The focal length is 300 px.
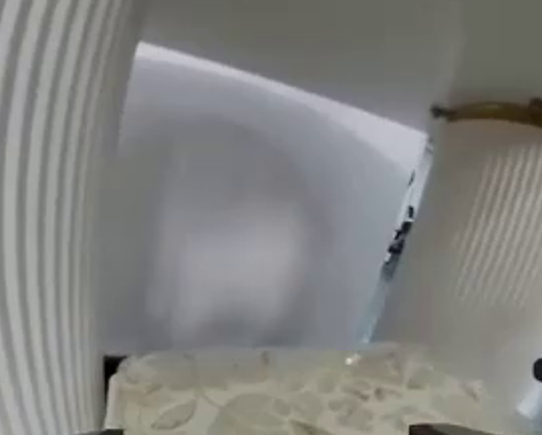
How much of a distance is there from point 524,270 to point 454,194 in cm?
14.9

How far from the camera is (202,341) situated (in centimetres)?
66.2

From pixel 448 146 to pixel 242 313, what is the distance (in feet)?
1.751

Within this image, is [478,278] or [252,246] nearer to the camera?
[478,278]

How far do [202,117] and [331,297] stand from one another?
0.517 metres

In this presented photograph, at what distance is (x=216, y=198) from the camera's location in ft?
1.990

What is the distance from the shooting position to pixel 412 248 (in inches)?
18.29

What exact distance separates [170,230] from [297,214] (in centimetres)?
27.1

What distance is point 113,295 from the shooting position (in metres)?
0.567

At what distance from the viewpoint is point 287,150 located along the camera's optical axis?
2.075 ft

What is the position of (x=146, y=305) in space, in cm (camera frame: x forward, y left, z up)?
(59.7, 26.7, -18.0)

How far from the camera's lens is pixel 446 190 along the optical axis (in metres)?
0.430

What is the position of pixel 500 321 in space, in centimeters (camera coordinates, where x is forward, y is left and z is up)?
(34.2, -31.6, -12.8)

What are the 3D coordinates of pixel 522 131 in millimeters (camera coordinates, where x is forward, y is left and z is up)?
(343, -329, 128)

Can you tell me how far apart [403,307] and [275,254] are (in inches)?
11.88

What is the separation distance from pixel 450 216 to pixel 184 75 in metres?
0.505

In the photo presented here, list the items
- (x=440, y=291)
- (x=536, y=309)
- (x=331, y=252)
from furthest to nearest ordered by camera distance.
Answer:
(x=331, y=252) → (x=440, y=291) → (x=536, y=309)

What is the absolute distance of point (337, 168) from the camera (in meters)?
0.678

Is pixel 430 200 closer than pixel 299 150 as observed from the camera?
Yes

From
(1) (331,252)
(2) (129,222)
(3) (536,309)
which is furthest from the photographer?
(1) (331,252)

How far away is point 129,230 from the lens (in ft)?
1.830

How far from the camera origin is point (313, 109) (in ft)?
2.070
